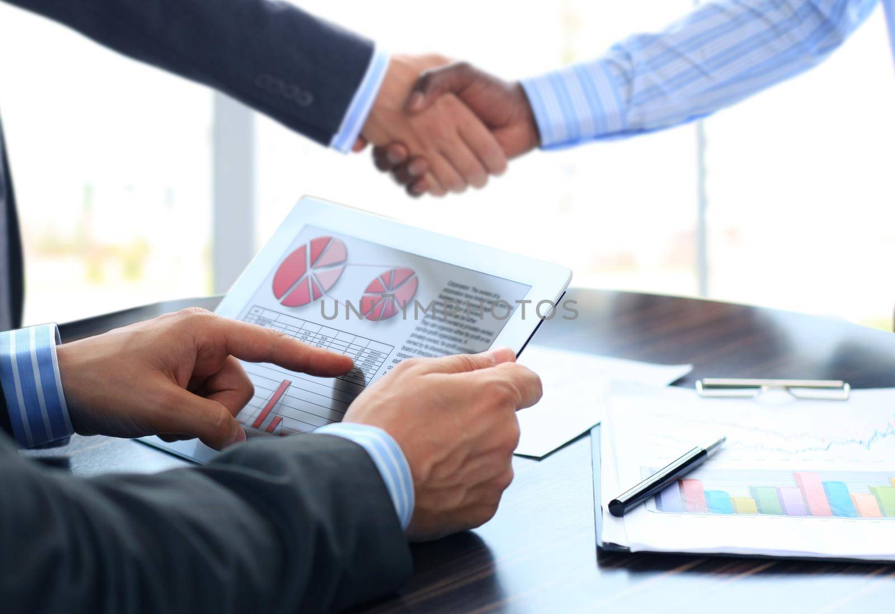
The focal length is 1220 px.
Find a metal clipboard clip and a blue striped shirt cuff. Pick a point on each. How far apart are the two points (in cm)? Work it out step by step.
Metal clipboard clip: pixel (773, 385), depth ≈ 87.5 cm
Blue striped shirt cuff: pixel (382, 462), depth ≈ 63.7 cm
Difference in the image plane ≈ 26.9 cm
Depth difference = 87.5 - 63.7 = 23.8 cm
Straight-line distance = √(difference in the image plane² + depth difference²) = √(26.9² + 23.8²) = 35.9 cm
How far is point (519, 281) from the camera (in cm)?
78.2
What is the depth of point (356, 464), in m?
0.63
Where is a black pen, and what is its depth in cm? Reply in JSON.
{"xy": [663, 478], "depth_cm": 71.5}
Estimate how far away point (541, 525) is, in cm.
70.1
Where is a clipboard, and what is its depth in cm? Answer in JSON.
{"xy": [596, 495], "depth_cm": 73.2}
